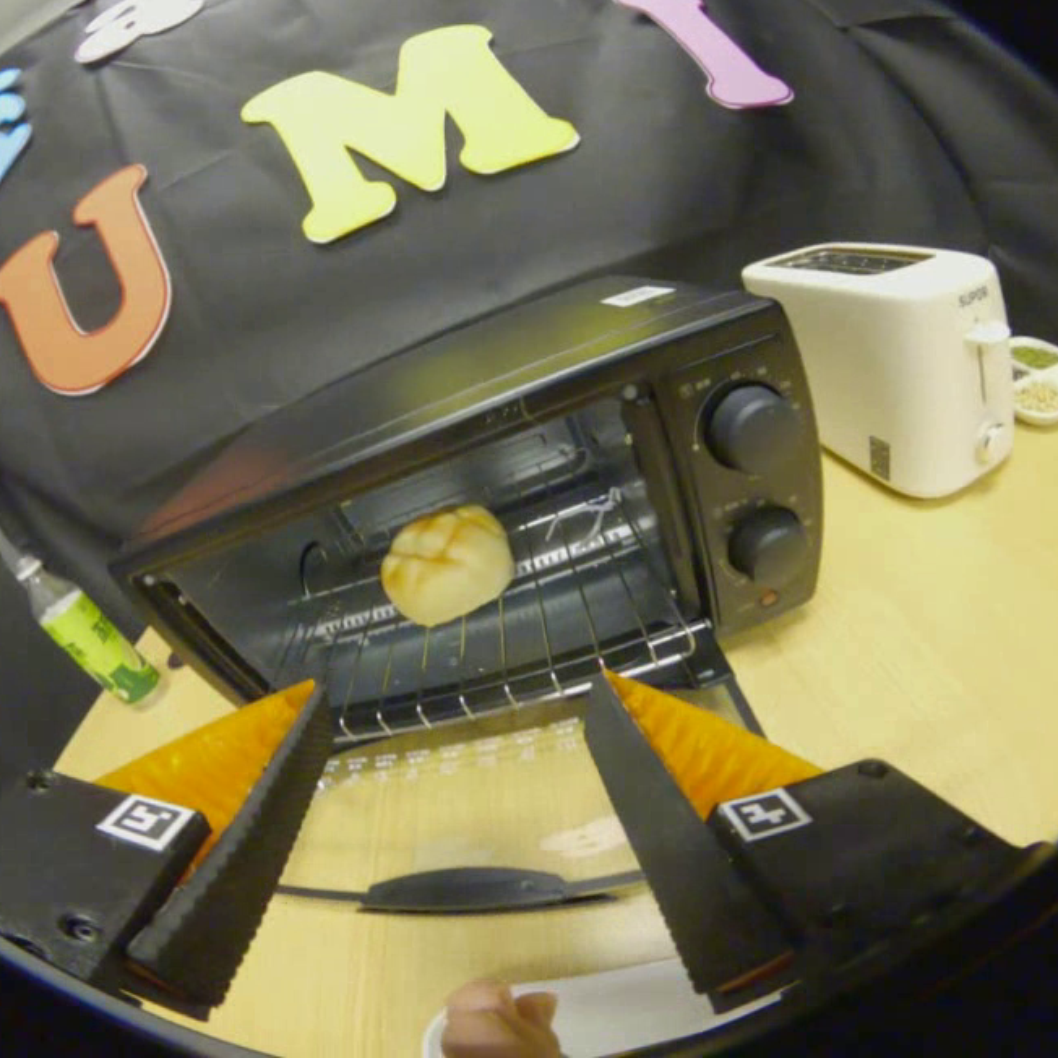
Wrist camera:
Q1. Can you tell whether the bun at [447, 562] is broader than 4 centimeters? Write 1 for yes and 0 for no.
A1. 1

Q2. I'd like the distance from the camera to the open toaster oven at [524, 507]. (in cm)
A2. About 41.0 centimeters.

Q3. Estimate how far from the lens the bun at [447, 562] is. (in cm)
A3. About 25.3 centimeters.

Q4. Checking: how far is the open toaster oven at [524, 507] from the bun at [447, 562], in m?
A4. About 0.169 meters.

